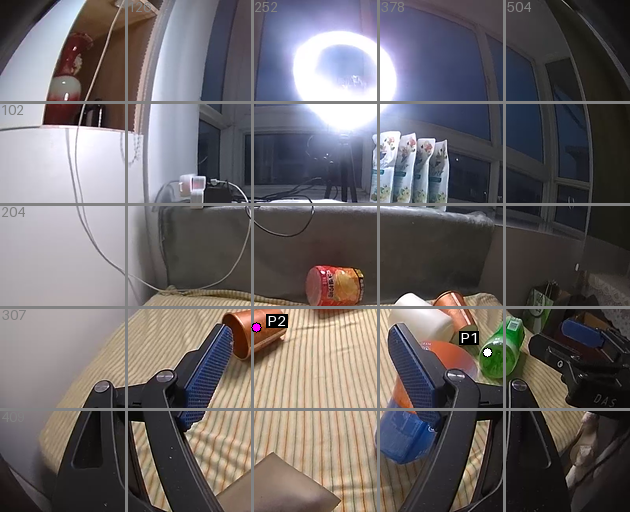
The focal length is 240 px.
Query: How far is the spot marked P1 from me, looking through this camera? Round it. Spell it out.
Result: eleven inches
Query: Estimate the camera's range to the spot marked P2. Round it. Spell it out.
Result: thirteen inches
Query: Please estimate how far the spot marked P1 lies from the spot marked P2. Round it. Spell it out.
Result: thirteen inches
